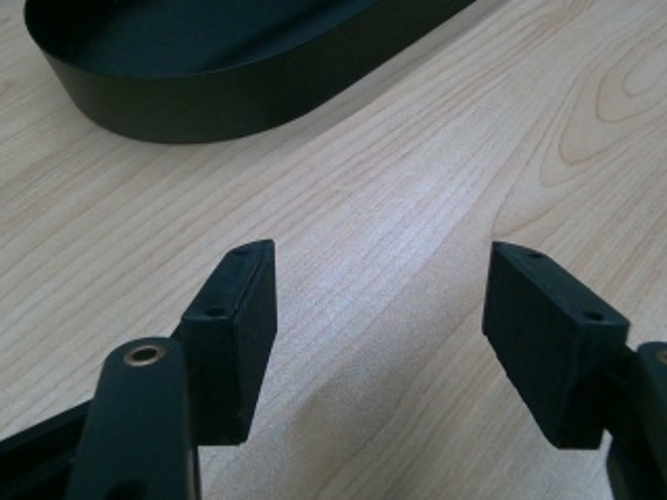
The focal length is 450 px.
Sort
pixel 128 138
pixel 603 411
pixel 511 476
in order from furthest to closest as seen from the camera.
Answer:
1. pixel 128 138
2. pixel 511 476
3. pixel 603 411

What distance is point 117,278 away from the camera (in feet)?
0.491

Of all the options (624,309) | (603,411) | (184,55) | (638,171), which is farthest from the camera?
(184,55)

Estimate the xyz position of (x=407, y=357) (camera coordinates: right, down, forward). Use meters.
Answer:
(0.021, 0.030, 0.128)

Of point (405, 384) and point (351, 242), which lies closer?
point (405, 384)

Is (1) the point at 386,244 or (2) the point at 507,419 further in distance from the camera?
(1) the point at 386,244

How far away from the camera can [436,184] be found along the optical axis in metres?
0.163

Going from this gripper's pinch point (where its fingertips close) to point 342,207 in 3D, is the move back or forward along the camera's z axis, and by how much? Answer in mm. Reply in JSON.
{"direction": "forward", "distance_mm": 48}

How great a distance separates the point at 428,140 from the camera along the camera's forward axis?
0.576 ft

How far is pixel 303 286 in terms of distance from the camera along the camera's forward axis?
0.470 feet

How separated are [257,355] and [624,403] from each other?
6.0 centimetres

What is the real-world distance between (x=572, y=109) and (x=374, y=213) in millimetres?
95

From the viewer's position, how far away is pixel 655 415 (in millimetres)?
55

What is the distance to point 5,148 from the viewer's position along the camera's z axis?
7.48 inches

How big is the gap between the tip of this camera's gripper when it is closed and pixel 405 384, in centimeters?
3.8

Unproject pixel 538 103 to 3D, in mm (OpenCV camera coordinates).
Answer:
(84, -60, 183)

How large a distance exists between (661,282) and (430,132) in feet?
0.307

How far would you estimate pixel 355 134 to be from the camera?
18.0cm

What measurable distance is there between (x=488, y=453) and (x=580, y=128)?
0.129 metres

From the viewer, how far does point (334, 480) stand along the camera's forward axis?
4.41 inches

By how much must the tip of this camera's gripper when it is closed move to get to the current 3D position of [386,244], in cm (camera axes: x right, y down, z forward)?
(0.7, -0.4, 3.8)

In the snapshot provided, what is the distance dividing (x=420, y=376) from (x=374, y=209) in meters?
0.060

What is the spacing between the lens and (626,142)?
16.8cm

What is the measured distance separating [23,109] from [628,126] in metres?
0.256

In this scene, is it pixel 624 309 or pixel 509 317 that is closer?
pixel 509 317

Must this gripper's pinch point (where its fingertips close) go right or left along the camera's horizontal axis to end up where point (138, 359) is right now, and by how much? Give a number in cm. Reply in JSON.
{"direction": "left", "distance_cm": 4.0}

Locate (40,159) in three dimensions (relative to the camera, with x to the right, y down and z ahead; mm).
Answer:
(-120, -37, 185)
